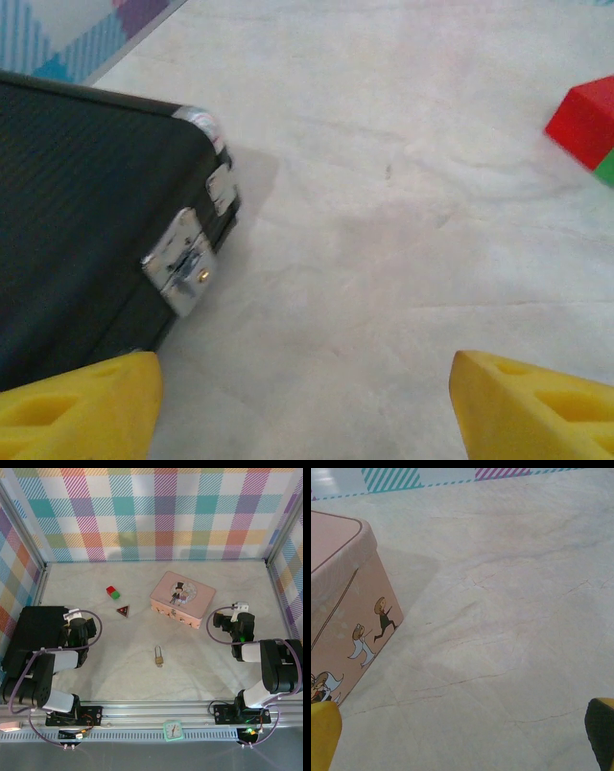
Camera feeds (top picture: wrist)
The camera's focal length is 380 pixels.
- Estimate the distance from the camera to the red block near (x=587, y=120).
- Roughly 0.204m
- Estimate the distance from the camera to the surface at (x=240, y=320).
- Roughly 0.165m
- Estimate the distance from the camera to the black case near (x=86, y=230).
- Roughly 0.111m
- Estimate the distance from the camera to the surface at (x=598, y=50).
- Roughly 0.286m
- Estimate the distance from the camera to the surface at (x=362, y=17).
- Roughly 0.326m
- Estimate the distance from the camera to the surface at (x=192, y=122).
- Roughly 0.136m
